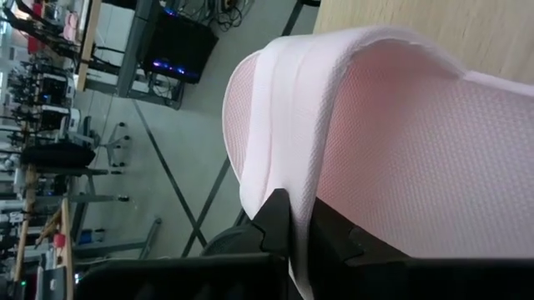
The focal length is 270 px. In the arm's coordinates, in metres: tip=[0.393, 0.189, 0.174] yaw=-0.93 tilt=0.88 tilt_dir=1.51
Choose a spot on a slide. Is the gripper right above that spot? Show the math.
Slide: at (301, 249)
Where the gripper would land: (356, 199)
Error right in the image ~ 0.014 m (measured in the arm's xy plane; from this camera angle, the point appears left of the landing spot)
Error up in the image ~ -0.016 m
Image right, in the arm's axes = (cos(yaw), sin(yaw)) = (cos(-0.93), sin(-0.93)) = (0.598, -0.802)
Image up, in the arm's axes = (-sin(yaw), cos(yaw)) = (0.802, 0.598)
Move = error right * image right + error up * image up = 0.014 * (0.598, -0.802) + (-0.016) * (0.802, 0.598) = (-0.004, -0.021) m
Goal = tip + move = (0.393, 0.189) + (-0.004, -0.021) = (0.389, 0.168) m
Distance to move = sqrt((-0.004)**2 + (-0.021)**2) = 0.021 m
Lined up (within 0.02 m)? 0.021 >= 0.02, so no
